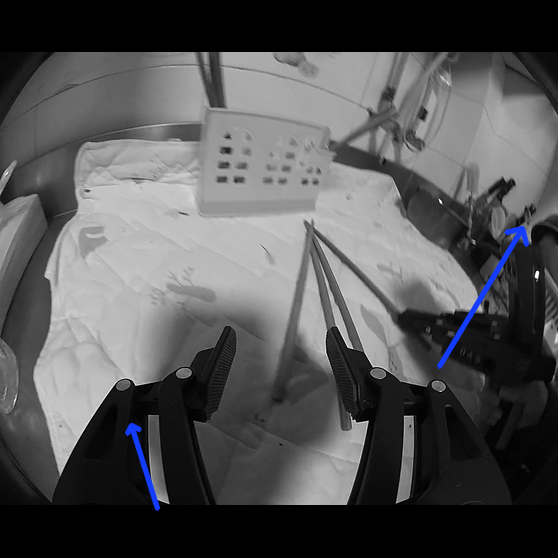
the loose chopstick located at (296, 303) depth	19.8 cm
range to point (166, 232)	22.4 cm
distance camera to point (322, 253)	25.8 cm
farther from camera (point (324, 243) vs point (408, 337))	point (324, 243)
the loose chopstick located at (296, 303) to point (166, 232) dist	17.1 cm
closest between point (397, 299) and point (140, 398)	point (140, 398)
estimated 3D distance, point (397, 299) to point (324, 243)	12.2 cm
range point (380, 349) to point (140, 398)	19.0 cm
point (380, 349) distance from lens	17.9 cm
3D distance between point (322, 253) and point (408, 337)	14.2 cm
